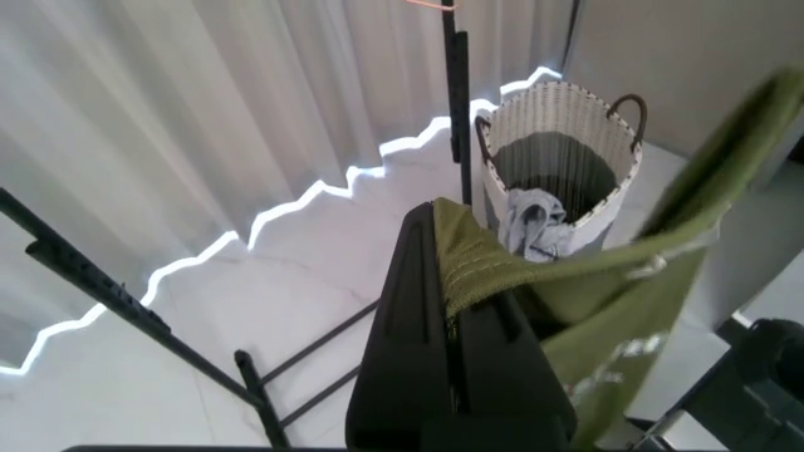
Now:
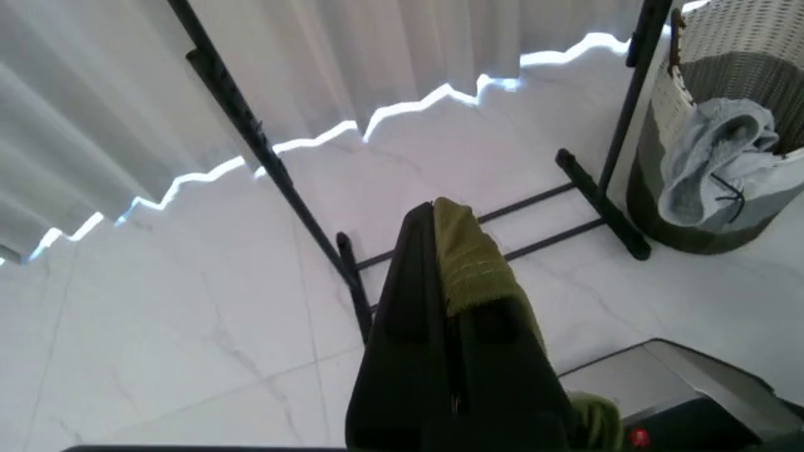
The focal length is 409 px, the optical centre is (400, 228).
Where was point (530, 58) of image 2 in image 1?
[389, 146]
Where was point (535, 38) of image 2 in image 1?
[388, 129]
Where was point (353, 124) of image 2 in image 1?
[235, 235]
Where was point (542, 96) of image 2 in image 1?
[406, 178]
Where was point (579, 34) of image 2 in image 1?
[425, 120]
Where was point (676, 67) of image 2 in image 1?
[489, 160]
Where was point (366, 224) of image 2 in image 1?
[264, 336]
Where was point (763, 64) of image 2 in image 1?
[557, 139]
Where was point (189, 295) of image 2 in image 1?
out of view
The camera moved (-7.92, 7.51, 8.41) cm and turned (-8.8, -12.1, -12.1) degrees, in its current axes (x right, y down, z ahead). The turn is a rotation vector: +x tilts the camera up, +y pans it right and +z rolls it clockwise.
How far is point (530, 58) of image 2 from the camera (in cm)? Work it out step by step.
Match in image 1: (389, 146)
Lens distortion: small
Corrected for the turn = (389, 146) rotated by (8.8, 12.1, 12.1) degrees = (503, 85)
Shift in x = 503 − 530 = -27 px
Pixels from centre = 503 − 400 = 103 px
Depth = (focal length × move right − pixels from centre × move ahead) / shift = (409 × (-7.92) − 103 × 8.41) / (-27) = (-3239.28 − 866.23) / (-27) = -4105.51 / (-27) = 152.1 cm
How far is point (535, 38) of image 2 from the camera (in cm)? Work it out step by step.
Match in image 1: (388, 129)
Lens distortion: small
Corrected for the turn = (388, 129) rotated by (8.8, 12.1, 12.1) degrees = (506, 66)
Shift in x = 506 − 535 = -29 px
Pixels from centre = 506 − 400 = 106 px
Depth = (focal length × move right − pixels from centre × move ahead) / shift = (409 × (-7.92) − 106 × 8.41) / (-29) = (-3239.28 − 891.46) / (-29) = -4130.74 / (-29) = 142.4 cm
